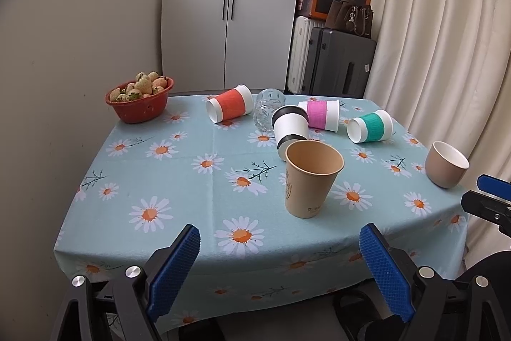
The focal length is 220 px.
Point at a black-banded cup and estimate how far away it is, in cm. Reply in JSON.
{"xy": [291, 129], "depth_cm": 36.8}
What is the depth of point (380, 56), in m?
1.153
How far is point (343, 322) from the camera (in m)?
0.493
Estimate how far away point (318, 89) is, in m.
1.340
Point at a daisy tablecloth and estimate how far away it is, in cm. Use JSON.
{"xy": [195, 186], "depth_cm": 31.4}
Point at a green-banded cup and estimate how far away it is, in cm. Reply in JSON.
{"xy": [371, 126], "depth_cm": 44.0}
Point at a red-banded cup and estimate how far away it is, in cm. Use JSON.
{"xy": [230, 104], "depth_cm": 45.0}
